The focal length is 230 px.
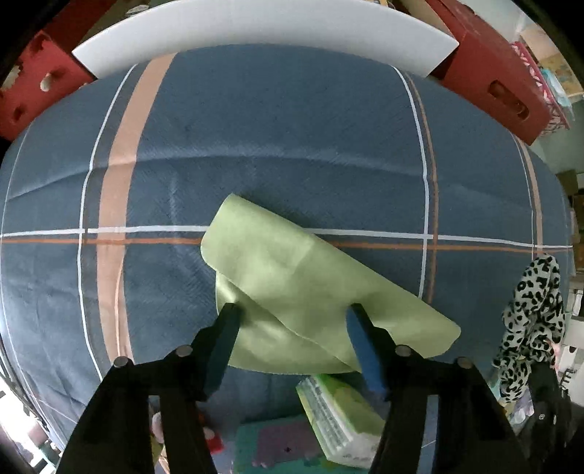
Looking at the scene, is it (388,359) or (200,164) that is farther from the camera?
(200,164)

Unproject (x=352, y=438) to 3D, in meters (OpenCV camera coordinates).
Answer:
(0.025, 0.076, 0.065)

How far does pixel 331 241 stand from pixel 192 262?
78 millimetres

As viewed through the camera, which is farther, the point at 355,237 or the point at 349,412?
the point at 355,237

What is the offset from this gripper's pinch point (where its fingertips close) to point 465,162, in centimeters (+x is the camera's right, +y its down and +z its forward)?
(14.5, -10.8, 0.3)

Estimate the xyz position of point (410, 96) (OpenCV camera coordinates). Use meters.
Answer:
(0.095, -0.123, 0.129)

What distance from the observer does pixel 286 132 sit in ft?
0.391

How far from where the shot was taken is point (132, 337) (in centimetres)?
11.1

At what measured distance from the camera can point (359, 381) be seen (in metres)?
0.127

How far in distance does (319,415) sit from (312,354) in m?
0.037

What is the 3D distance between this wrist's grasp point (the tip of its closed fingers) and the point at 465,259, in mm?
137

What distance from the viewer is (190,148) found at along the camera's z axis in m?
0.114

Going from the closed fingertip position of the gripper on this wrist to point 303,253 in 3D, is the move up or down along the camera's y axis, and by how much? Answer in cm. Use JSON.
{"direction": "up", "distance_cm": 3.4}

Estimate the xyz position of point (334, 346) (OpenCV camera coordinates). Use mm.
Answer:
(25, 55, 119)

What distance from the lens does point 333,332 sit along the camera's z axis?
118mm

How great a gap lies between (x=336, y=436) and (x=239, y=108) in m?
0.182

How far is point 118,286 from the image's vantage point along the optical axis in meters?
0.110

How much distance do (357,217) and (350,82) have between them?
0.102 m

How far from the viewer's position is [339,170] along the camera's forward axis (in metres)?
0.122

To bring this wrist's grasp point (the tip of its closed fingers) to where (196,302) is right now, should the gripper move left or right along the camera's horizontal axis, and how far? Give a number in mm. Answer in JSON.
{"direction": "left", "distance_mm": 52}

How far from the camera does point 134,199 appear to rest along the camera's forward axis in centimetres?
11.0

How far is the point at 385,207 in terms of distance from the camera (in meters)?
0.125

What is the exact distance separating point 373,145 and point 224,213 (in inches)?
3.95

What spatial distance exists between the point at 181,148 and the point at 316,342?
139 millimetres
